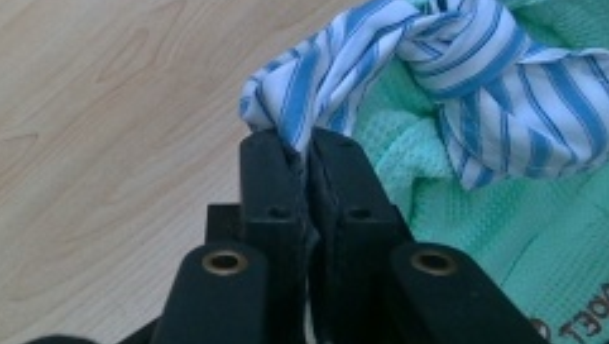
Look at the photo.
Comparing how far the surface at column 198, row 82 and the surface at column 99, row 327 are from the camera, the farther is the surface at column 198, row 82.
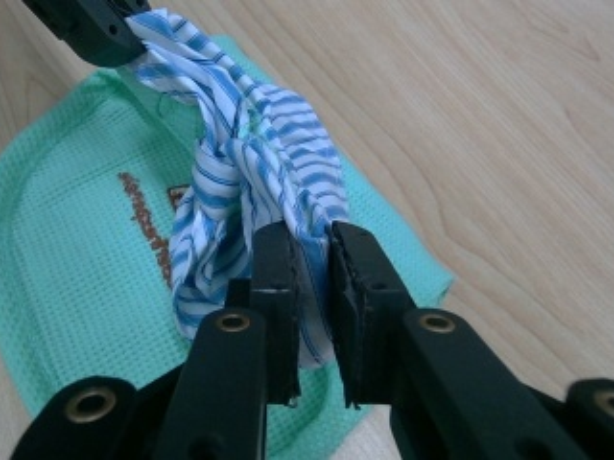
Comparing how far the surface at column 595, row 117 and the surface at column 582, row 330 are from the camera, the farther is the surface at column 595, row 117.
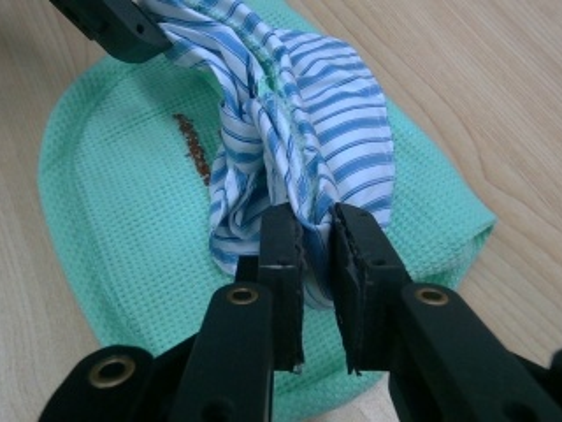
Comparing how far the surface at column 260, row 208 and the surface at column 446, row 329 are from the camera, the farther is the surface at column 260, row 208.
